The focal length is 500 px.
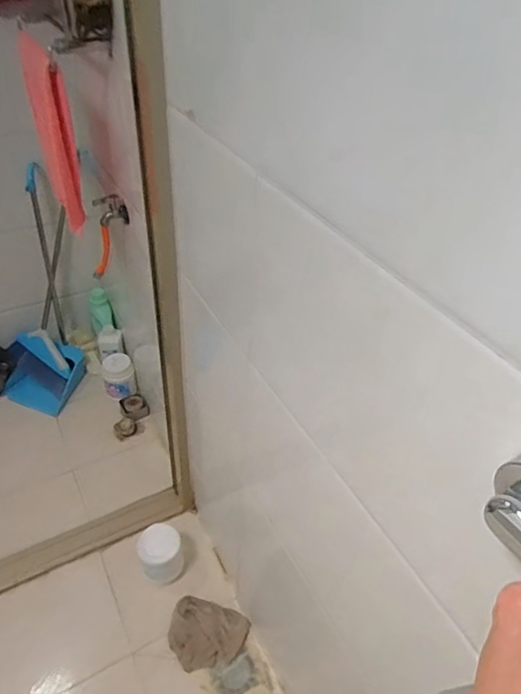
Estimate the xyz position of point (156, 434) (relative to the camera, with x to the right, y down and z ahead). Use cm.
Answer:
(-35.8, 30.2, 171.3)

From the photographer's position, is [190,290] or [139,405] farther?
[139,405]

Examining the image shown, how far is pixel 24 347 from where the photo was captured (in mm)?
1744

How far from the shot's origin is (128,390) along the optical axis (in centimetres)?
176.5

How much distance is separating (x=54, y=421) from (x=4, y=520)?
1.271 ft

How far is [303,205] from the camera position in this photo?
0.534 m

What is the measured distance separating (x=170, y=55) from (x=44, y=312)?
1197mm

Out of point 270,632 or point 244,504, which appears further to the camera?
point 244,504

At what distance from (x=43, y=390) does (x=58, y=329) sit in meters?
0.224

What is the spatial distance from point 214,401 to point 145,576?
1.611ft

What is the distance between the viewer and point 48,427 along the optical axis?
1686mm

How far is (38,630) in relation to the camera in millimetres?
1226

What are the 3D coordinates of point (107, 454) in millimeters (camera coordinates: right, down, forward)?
(-498, 348, 1618)

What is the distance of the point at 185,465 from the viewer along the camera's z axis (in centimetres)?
136.6

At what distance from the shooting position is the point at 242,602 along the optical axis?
1269 millimetres

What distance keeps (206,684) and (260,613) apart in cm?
19.3

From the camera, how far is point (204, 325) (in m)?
1.049

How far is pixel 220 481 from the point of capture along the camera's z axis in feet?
4.470

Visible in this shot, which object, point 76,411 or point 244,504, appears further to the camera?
point 76,411

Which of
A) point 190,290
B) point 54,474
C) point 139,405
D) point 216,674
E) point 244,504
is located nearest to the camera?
point 190,290

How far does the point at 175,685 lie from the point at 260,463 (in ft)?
1.764

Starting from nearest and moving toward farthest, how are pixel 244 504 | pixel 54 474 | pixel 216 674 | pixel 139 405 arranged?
pixel 216 674
pixel 244 504
pixel 54 474
pixel 139 405

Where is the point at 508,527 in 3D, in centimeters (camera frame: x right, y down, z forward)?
(16.6, 12.1, 33.3)
